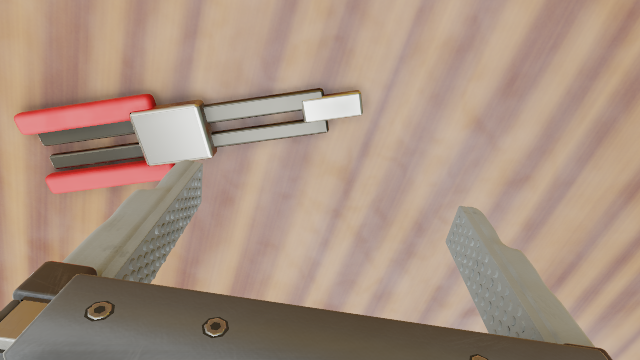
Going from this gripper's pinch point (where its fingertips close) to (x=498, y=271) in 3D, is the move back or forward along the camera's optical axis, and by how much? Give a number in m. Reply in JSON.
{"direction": "back", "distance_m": 0.040}

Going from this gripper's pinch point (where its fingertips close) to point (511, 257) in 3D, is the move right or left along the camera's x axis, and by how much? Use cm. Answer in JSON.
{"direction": "right", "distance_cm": 6.2}

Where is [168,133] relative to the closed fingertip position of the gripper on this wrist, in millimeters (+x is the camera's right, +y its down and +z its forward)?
(-129, -49, 143)

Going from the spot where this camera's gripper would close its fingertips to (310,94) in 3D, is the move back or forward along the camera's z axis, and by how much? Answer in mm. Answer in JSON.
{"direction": "forward", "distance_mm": 137}

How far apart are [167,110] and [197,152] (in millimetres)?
41

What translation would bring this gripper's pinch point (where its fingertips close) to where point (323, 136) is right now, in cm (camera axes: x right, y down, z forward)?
(-0.1, -4.8, 16.1)

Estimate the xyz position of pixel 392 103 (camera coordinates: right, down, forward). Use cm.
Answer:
(6.0, -6.4, 31.1)

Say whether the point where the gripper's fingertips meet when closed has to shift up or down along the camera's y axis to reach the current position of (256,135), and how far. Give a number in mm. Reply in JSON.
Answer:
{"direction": "up", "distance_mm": 48}

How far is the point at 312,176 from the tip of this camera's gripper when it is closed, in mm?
179

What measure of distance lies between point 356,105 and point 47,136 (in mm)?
266

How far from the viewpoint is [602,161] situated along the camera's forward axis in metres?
0.330

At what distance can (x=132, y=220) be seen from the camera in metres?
0.112

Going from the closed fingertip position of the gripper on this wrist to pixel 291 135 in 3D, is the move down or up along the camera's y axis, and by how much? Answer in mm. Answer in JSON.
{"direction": "up", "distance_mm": 48}

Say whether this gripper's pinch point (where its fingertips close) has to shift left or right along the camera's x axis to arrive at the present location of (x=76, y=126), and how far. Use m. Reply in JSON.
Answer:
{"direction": "left", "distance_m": 0.207}

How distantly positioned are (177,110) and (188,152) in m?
0.036

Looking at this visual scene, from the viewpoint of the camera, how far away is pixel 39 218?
368 mm

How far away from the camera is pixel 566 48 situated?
0.290m

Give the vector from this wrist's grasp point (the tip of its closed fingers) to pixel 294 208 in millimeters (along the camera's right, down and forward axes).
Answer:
(-28, 17, 193)

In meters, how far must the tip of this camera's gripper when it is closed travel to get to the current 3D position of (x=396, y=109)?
0.175

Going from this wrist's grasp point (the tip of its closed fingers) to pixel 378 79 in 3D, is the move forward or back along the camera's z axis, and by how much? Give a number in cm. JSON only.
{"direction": "forward", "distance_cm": 13.9}
